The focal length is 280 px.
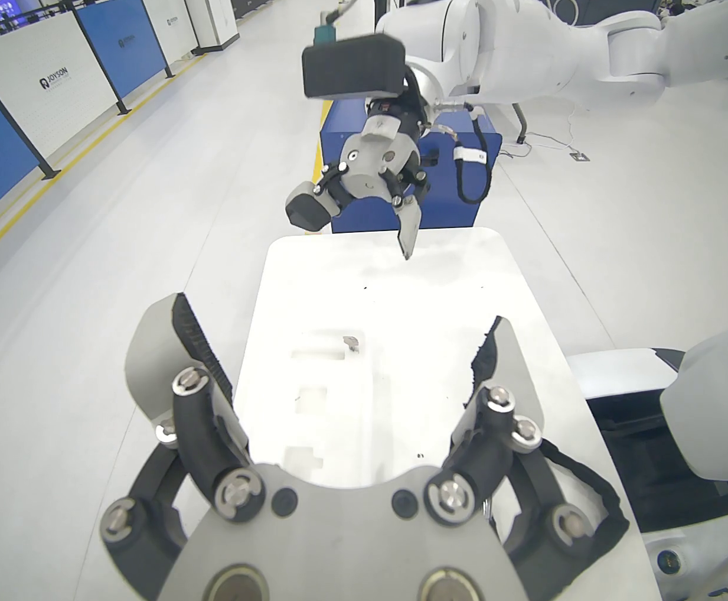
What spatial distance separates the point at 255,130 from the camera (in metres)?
2.566

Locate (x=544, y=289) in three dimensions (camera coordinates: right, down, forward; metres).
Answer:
(0.899, -0.053, 1.435)

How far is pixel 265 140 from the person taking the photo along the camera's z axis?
2.434 meters

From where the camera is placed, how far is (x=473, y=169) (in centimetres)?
67.8

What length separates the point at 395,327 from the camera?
57.1cm

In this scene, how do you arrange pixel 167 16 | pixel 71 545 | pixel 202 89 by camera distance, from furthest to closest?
1. pixel 167 16
2. pixel 202 89
3. pixel 71 545

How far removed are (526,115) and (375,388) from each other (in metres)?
3.269

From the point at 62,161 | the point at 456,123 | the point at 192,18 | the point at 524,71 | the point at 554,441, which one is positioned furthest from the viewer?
the point at 192,18

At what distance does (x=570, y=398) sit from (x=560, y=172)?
2.225 m

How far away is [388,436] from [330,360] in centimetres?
15.5

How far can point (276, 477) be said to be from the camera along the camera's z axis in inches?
2.41

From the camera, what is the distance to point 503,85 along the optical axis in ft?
1.021

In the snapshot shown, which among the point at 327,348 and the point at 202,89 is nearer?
the point at 327,348

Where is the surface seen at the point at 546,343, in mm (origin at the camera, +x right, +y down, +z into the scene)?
(345, 81, 543)

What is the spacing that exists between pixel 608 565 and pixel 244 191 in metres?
2.299

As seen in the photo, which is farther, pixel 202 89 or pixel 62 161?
pixel 202 89

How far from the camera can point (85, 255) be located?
5.244 feet

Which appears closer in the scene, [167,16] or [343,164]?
[343,164]

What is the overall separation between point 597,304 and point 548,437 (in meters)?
1.273

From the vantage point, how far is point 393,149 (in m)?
0.256

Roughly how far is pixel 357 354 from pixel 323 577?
1.478 ft

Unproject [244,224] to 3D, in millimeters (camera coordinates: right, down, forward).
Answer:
(-752, -477, 1739)

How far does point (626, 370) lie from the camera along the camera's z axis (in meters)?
0.779
